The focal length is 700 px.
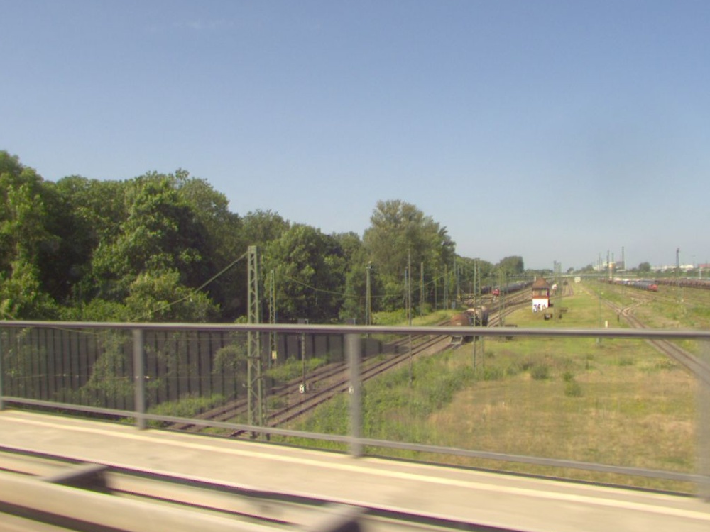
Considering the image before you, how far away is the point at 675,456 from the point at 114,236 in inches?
2433

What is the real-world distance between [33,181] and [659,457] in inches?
2521

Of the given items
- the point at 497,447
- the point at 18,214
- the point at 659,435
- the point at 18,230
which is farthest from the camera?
the point at 18,214

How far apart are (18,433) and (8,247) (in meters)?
74.8

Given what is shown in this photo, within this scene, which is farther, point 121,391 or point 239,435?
point 239,435

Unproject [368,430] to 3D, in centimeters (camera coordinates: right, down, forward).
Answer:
(72, 922, 4030)

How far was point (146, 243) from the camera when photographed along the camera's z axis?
72983 millimetres

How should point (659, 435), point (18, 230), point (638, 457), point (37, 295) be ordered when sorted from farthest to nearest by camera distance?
1. point (18, 230)
2. point (37, 295)
3. point (659, 435)
4. point (638, 457)

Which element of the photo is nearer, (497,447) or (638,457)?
(638,457)

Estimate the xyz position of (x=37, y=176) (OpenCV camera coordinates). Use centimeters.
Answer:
(-3428, -921, 7368)

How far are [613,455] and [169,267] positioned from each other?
165 feet

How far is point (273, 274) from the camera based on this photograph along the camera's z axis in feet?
243

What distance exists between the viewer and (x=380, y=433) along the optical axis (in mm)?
40543

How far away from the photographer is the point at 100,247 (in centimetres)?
7537

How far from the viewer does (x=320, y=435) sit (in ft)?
129

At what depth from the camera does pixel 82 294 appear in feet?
242

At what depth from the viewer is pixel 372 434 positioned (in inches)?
1561

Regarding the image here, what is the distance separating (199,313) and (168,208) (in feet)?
61.2

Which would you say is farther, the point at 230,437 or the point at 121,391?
the point at 230,437

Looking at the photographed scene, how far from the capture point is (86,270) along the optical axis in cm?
7439

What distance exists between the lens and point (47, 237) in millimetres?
73457

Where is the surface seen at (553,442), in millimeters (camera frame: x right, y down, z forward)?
(11496, 9935, 41089)

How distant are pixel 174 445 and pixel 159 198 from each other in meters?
38.6
